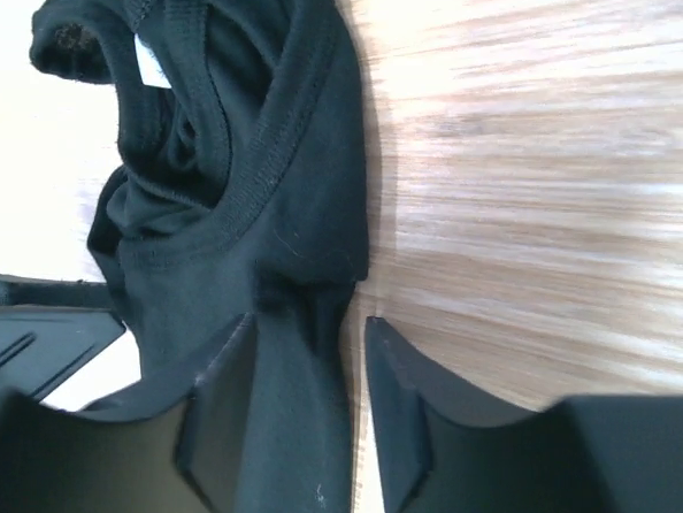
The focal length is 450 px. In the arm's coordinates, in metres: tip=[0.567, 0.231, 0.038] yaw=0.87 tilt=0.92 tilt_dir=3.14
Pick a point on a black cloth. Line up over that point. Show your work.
Black cloth: at (231, 213)
Where the gripper would land: (311, 320)
Offset right in the image ≈ -0.028 m
Offset up in the image ≈ 0.034 m
Image right, in the arm's axes = (cos(yaw), sin(yaw)) = (cos(0.87), sin(0.87)) = (0.645, 0.764)
Image up, in the arm's axes = (-sin(yaw), cos(yaw)) = (-0.764, 0.645)
Move = offset right × image right + offset up × image up = -0.028 × (0.645, 0.764) + 0.034 × (-0.764, 0.645) = (-0.044, 0.001) m
Target = tip + move = (0.567, 0.231) + (-0.044, 0.001) = (0.523, 0.232) m
Length of the move = √((-0.044)² + 0.001²) = 0.044 m
Lined up already (within 0.02 m)? 0.044 ≥ 0.02, so no
